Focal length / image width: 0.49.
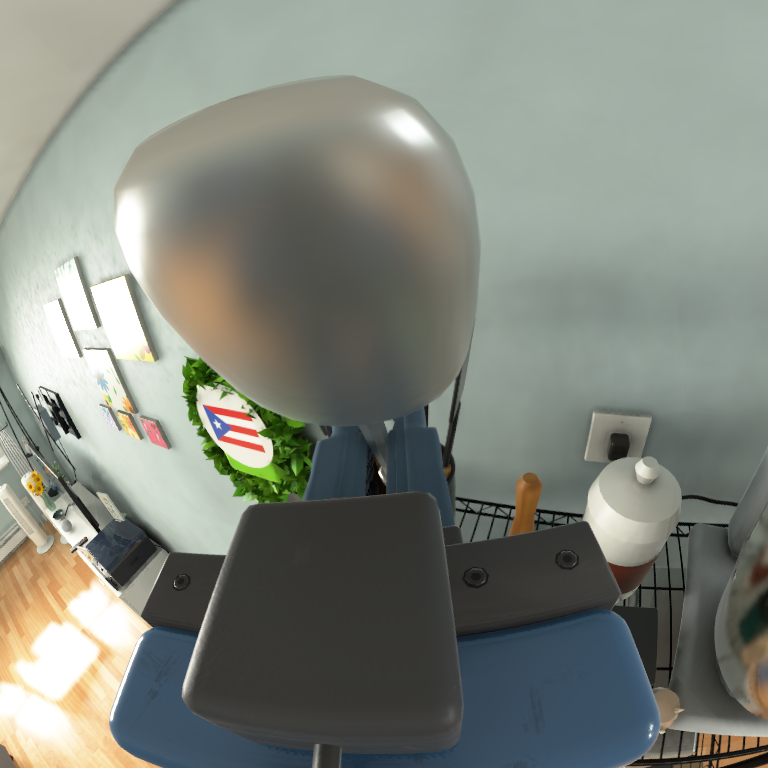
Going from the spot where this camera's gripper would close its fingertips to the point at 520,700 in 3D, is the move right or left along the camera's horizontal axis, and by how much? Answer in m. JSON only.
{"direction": "right", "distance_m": 0.020}

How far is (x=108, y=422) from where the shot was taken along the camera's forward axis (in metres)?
1.217

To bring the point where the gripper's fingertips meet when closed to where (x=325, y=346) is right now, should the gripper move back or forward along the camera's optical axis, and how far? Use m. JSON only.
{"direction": "back", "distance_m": 0.100}

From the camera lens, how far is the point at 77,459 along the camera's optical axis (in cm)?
212.2

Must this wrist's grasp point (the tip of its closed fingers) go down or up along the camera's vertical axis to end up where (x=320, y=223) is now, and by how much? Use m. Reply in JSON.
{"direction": "up", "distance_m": 0.033}

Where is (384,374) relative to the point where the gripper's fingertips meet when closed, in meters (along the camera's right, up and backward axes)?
(0.000, 0.017, 0.089)

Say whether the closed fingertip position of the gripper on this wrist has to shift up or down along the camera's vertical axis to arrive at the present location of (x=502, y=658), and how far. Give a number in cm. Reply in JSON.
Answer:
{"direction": "down", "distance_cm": 2.7}

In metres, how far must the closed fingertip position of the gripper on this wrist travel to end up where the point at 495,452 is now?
0.435

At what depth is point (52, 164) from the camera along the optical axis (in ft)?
2.156

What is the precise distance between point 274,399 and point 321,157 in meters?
0.055

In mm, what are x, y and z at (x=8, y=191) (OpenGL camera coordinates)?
(-1391, 713, -765)

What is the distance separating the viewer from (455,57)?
298 mm

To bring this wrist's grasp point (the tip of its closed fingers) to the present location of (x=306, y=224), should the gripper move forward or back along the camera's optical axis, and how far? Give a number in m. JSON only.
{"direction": "back", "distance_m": 0.120}

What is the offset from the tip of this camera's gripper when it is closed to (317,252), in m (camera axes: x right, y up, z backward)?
(-0.007, 0.030, 0.116)

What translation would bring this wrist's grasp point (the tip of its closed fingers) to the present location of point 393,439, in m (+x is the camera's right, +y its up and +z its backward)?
(0.003, -0.003, 0.036)

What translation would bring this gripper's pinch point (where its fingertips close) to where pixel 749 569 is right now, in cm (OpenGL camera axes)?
(29.3, -13.3, -1.6)

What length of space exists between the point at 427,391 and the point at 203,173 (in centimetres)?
6.2

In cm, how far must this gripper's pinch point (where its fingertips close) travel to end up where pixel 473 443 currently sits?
42.9

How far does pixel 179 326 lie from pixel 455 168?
4.7 cm

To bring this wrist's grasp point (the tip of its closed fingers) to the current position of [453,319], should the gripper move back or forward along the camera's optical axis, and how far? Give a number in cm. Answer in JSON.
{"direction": "back", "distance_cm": 9.7}
